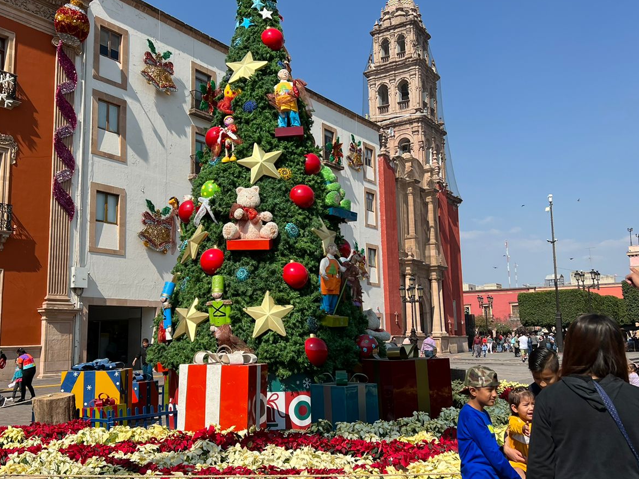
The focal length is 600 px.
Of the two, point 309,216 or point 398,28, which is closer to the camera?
point 309,216

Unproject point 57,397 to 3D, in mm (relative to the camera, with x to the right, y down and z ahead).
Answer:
(-4122, 2489, 9184)

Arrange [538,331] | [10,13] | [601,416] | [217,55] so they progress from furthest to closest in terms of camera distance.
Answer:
[538,331], [217,55], [10,13], [601,416]

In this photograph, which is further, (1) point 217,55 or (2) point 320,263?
(1) point 217,55

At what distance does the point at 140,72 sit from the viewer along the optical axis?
2178 centimetres

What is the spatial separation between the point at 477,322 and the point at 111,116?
6556 cm

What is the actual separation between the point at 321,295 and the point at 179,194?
48.2 feet

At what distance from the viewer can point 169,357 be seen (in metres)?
9.75

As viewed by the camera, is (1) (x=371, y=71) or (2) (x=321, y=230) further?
(1) (x=371, y=71)

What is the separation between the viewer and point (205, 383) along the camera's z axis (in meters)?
8.27

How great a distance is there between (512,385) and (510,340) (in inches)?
1771

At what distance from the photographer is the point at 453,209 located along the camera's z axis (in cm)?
5298

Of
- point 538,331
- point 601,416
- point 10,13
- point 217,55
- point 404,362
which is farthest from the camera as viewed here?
point 538,331

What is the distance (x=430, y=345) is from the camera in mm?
21513

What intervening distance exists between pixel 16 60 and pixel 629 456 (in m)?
19.7

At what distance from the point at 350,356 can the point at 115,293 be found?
1245 centimetres

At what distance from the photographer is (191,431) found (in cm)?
819

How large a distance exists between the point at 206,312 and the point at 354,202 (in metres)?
24.8

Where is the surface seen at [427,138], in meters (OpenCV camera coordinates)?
(9.03, -8.58, 51.38)

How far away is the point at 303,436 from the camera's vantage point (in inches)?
307

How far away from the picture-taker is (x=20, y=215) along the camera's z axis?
17527 millimetres

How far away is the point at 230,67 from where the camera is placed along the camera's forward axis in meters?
11.2

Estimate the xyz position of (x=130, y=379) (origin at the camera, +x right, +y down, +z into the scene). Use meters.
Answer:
(-3.16, 2.34, 9.86)
